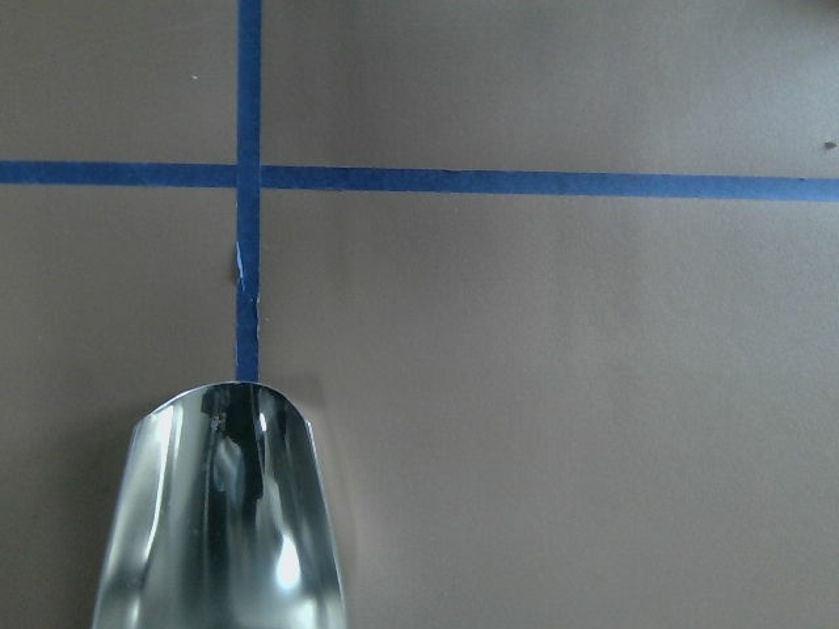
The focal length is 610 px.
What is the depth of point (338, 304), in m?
0.269
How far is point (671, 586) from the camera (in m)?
0.282
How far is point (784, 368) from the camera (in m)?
0.281
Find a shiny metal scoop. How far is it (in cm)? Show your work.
Location: (223, 544)
Opposite edges: (117, 505), (325, 505)
Apparent size = 325 - 117 = 208 px
Actual size ≈ 8.3 cm
Depth = focal length · actual size / apparent size = 610 · 8.3 / 208 = 24.3 cm
